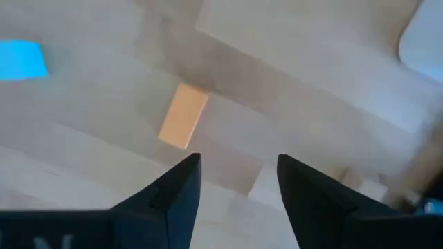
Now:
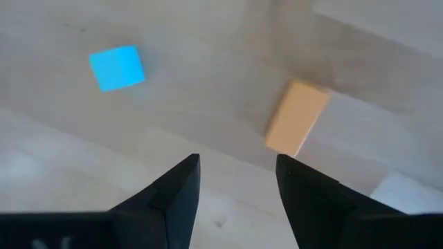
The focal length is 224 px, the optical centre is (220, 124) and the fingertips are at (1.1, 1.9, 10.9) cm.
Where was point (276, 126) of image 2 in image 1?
[165, 121]
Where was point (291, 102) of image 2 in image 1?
[177, 100]
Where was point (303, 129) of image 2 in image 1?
[188, 124]
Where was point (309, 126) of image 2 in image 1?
[193, 121]
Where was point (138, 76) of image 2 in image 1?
[40, 70]
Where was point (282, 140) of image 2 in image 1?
[173, 135]
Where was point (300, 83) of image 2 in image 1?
[185, 86]
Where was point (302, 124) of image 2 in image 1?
[187, 119]
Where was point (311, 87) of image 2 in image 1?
[194, 89]
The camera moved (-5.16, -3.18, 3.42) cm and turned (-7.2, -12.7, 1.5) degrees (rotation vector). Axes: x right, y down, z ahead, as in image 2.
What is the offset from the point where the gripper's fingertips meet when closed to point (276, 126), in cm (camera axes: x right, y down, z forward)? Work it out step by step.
Same point in image 1: (165, 121)
Lens distortion: small
Without the rotation = (165, 121) rotated by (7.2, 12.7, -1.5) degrees = (215, 94)
Parallax in x = 215 − 276 = -61 px
Pixels from centre = 215 − 220 = -5 px
Depth = (focal length × move right − pixels from centre × move ahead) ÷ parallax = (224 × (-5.16) − (-5) × 3.42) ÷ (-61) = (-1155.84 − (-17.1)) ÷ (-61) = -1138.74 ÷ (-61) = 18.7 cm
Right of the camera = (x − centre x) × depth ÷ focal length = (276 − 220) × 18.7 ÷ 224 = 4.7 cm
Down from the camera = (y − centre y) × depth ÷ focal length = (126 − 124) × 18.7 ÷ 224 = 0.2 cm
From the fingertips = (right, down, depth) − fingertips = (4.7, 0.2, 18.7) − (1.1, 1.9, 10.9) = (3.6, -1.7, 7.8) cm
Between the fingers? no
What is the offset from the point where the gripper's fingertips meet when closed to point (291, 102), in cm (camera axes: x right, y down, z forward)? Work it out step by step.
Same point in image 1: (177, 100)
Lens distortion: small
Without the rotation = (177, 100) rotated by (7.2, 12.7, -1.5) degrees = (226, 72)
Parallax in x = 226 − 291 = -65 px
Pixels from centre = 226 − 220 = 6 px
Depth = (focal length × move right − pixels from centre × move ahead) ÷ parallax = (224 × (-5.16) − 6 × 3.42) ÷ (-65) = (-1155.84 − 20.52) ÷ (-65) = -1176.36 ÷ (-65) = 18.1 cm
Right of the camera = (x − centre x) × depth ÷ focal length = (291 − 220) × 18.1 ÷ 224 = 5.7 cm
Down from the camera = (y − centre y) × depth ÷ focal length = (102 − 124) × 18.1 ÷ 224 = -1.8 cm
From the fingertips = (right, down, depth) − fingertips = (5.7, -1.8, 18.1) − (1.1, 1.9, 10.9) = (4.6, -3.7, 7.2) cm
Between the fingers? no
